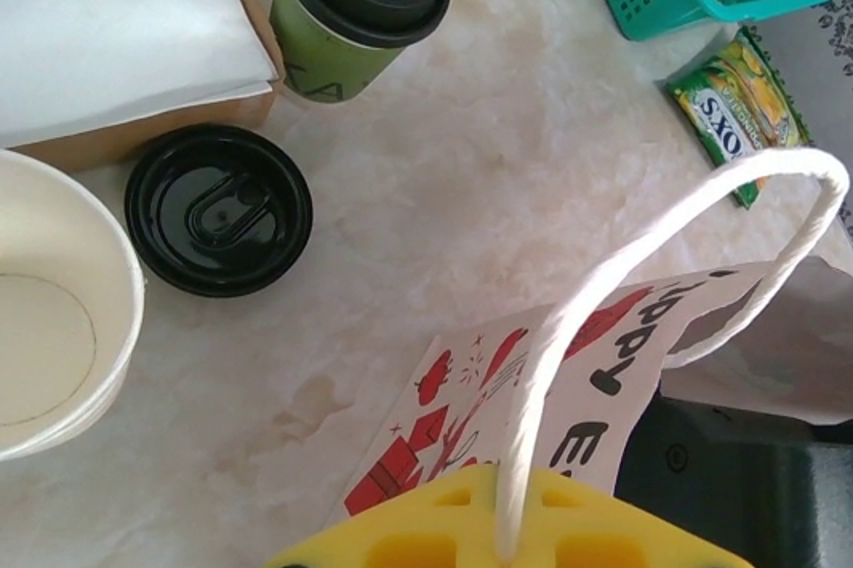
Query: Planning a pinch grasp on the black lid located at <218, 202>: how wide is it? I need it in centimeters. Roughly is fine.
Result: 9 cm, roughly.
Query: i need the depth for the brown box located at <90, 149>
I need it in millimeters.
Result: The brown box located at <90, 149> sits about 297 mm away.
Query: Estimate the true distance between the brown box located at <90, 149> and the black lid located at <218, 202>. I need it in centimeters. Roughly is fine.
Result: Roughly 6 cm in a straight line.
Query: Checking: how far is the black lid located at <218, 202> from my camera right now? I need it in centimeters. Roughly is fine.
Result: Looks like 34 cm.
